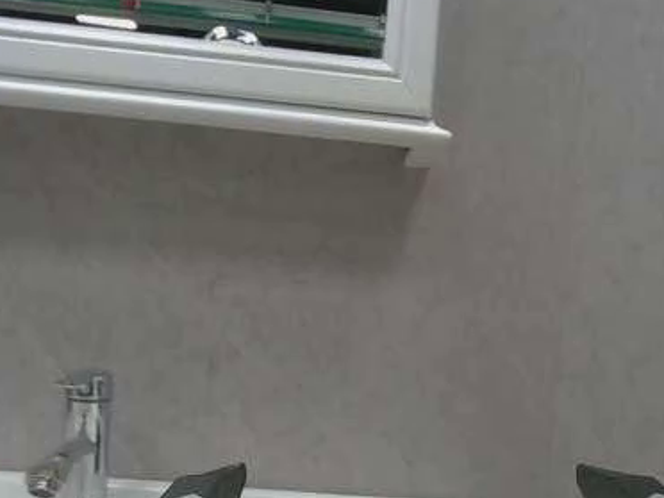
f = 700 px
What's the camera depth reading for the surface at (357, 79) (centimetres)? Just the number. 64.8
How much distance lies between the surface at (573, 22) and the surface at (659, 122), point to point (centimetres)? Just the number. 14.6
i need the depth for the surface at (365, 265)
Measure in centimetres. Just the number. 75.1
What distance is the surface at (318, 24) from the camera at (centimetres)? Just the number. 68.9
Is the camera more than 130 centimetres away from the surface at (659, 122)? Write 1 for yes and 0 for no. 0
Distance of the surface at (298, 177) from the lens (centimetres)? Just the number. 75.6
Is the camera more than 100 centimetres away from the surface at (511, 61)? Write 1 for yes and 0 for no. 0
